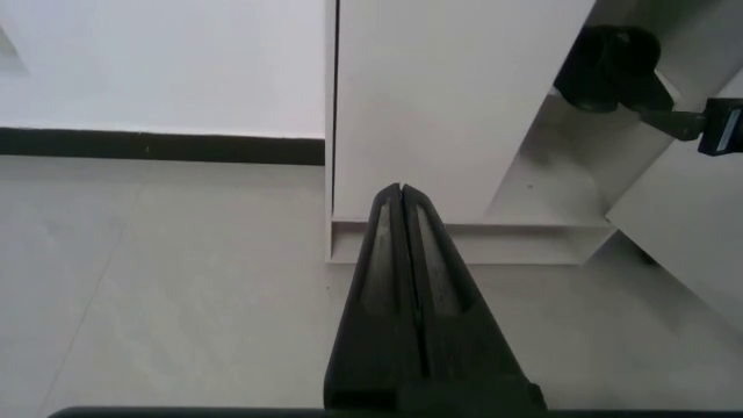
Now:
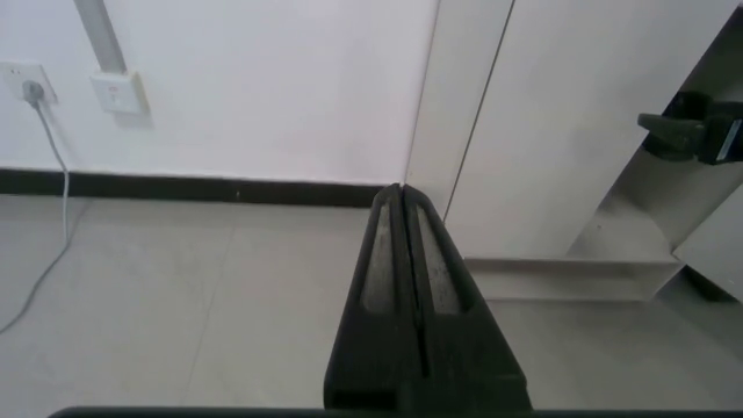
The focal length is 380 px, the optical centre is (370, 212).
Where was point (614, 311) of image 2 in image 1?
[546, 276]
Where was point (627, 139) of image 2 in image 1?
[528, 88]
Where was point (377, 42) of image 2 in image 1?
out of view
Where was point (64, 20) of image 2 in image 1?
out of view
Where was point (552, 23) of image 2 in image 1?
out of view
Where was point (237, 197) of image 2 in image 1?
[145, 153]
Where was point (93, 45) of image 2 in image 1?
out of view
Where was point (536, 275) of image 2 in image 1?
[464, 237]
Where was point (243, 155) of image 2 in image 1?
[141, 106]
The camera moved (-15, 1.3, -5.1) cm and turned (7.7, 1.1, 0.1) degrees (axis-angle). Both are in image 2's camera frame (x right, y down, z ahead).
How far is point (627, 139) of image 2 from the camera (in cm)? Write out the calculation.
In image 1: (528, 88)
Lens distortion: small
Without the rotation = (528, 88) rotated by (-7.7, -1.1, -0.1) degrees = (514, 143)
Disparity in x = 514 - 627 = -113 px
Pixels from centre = 514 - 370 = 144 px
Depth = (focal length * move right - pixels from centre * move ahead) / disparity = (380 * (-15) - 144 * (-5.1)) / (-113) = (-5700 - (-734.4)) / (-113) = -4965.6 / (-113) = 43.9 cm
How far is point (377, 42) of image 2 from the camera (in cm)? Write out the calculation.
In image 1: out of view, so can't triangulate
Depth by eye: about 55.1 cm
